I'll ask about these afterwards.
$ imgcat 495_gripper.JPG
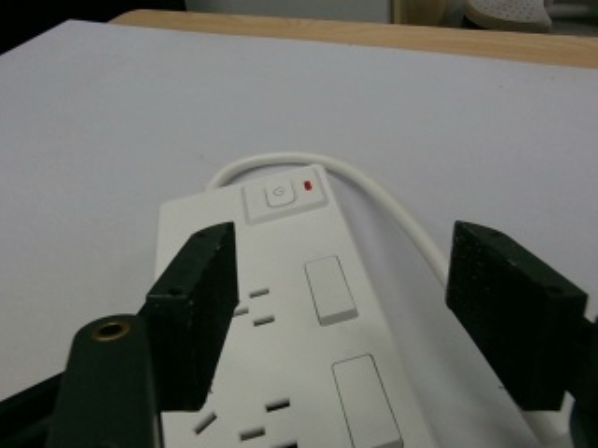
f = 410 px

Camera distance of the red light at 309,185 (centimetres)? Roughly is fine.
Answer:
Roughly 19 centimetres.
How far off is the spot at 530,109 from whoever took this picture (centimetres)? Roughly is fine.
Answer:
Roughly 25 centimetres.
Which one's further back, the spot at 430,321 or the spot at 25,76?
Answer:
The spot at 25,76.
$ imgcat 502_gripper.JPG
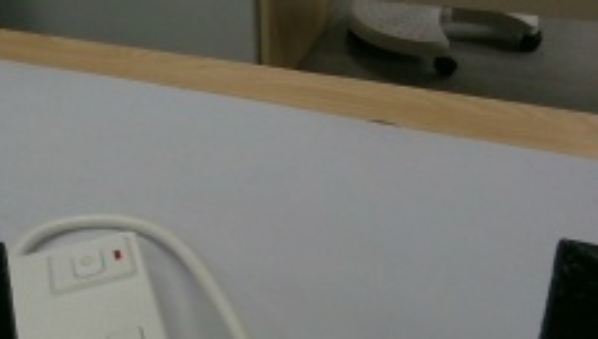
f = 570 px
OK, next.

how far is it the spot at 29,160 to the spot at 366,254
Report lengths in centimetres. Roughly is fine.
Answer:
Roughly 22 centimetres.
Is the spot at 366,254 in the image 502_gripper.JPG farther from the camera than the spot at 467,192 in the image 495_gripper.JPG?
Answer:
Yep.
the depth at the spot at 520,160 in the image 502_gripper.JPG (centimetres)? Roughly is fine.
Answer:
Roughly 37 centimetres.
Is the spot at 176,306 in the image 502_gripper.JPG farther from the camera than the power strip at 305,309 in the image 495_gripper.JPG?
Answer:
Yep.
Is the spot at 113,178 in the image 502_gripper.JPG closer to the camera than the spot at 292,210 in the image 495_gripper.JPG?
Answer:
Nope.
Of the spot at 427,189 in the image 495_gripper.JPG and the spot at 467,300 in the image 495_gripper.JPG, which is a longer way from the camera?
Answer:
The spot at 427,189 in the image 495_gripper.JPG.
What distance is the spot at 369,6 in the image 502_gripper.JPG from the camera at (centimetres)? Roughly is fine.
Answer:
Roughly 194 centimetres.
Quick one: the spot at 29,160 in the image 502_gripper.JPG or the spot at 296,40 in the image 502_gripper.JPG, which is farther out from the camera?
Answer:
The spot at 296,40 in the image 502_gripper.JPG.
